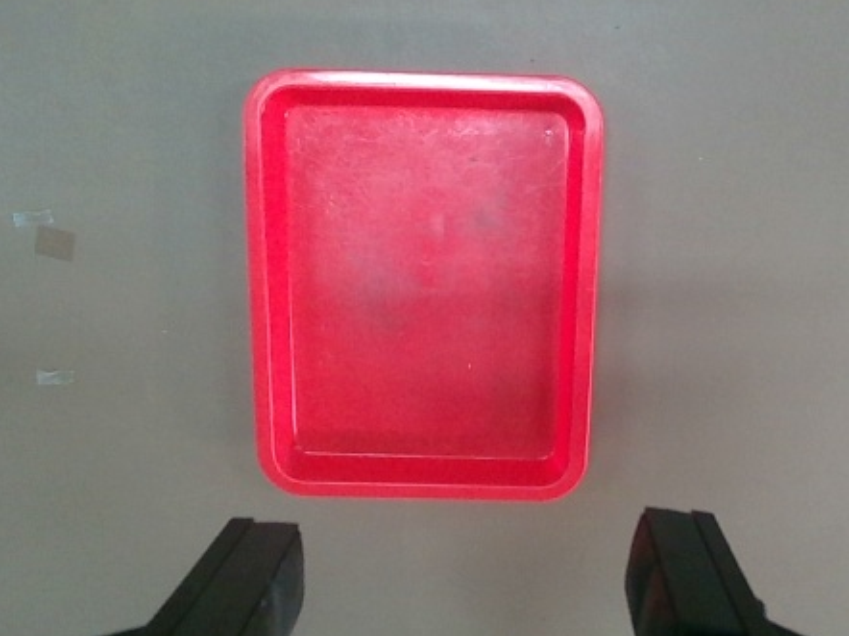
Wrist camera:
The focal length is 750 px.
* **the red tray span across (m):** 0.264
